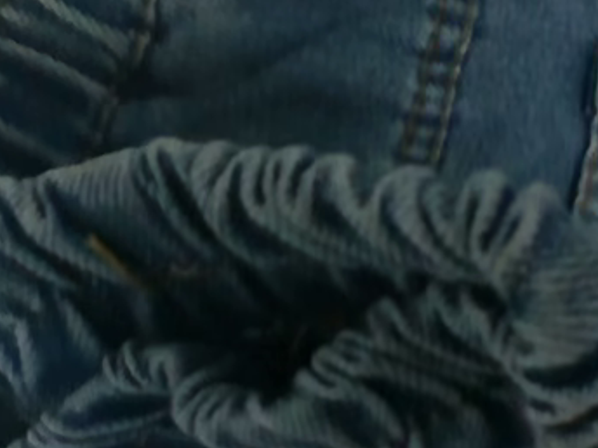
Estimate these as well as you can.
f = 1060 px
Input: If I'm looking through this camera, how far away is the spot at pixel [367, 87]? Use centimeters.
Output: 16.5
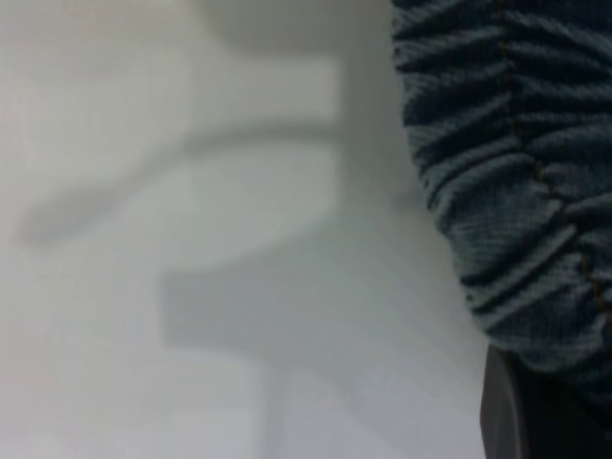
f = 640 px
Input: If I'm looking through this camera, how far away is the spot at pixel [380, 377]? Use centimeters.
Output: 16.3
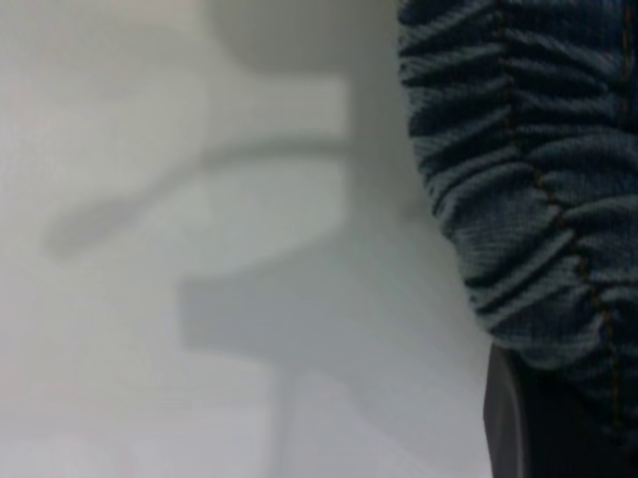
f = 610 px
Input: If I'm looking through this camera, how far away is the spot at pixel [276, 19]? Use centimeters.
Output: 14.7
